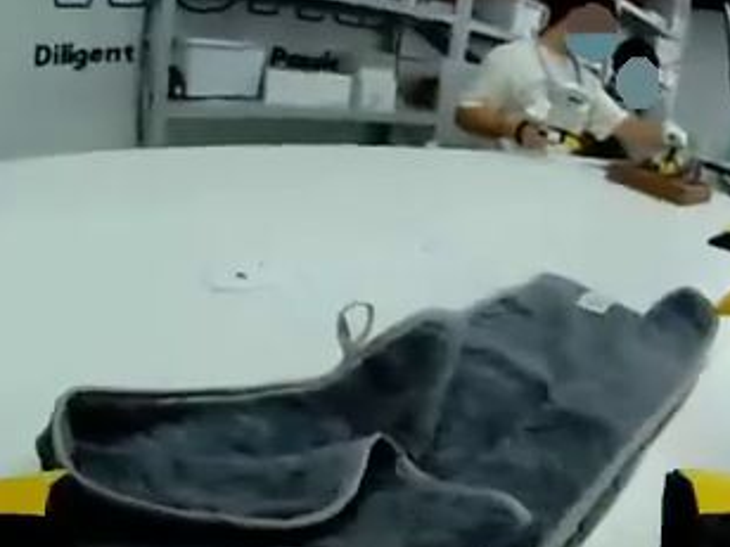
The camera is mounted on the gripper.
nearer of the spot at pixel (631, 10) and the spot at pixel (598, 185): spot at pixel (598, 185)
depth to the spot at pixel (366, 384) (meters): 0.285
Euclidean distance the spot at pixel (631, 10) to the spot at pixel (264, 88) (meters): 2.998
the spot at pixel (652, 415) / the spot at pixel (171, 256) distance (meters): 0.447
relative depth the spot at pixel (264, 88) wrt the spot at pixel (652, 415) (meters): 1.935
depth order the spot at pixel (359, 365) vs the spot at pixel (171, 256) - farther: spot at pixel (171, 256)
distance the spot at pixel (359, 365) to the spot at pixel (366, 384) (meters): 0.012
